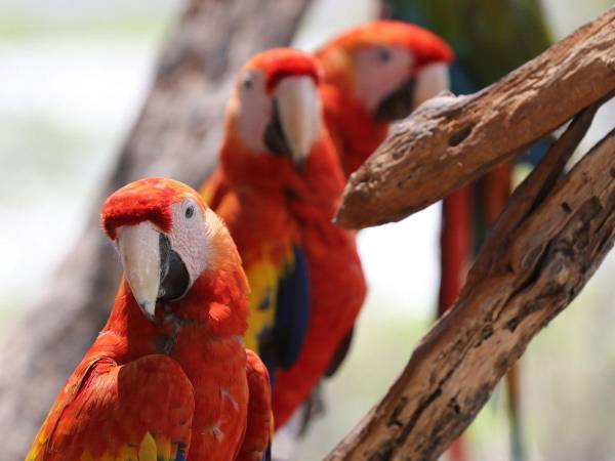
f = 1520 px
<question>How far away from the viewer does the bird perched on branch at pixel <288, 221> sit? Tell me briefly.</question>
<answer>Around 4.4 ft.</answer>
